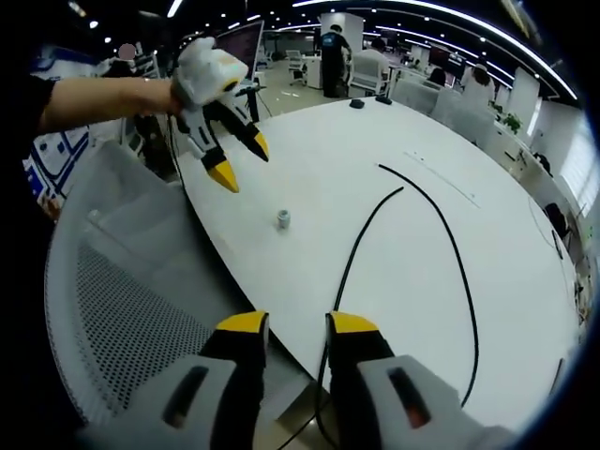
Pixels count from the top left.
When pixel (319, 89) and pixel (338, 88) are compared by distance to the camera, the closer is pixel (338, 88).
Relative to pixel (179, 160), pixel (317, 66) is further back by 7.4 feet.
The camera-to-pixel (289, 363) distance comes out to 0.7 feet.
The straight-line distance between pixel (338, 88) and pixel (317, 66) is 2.4 feet.
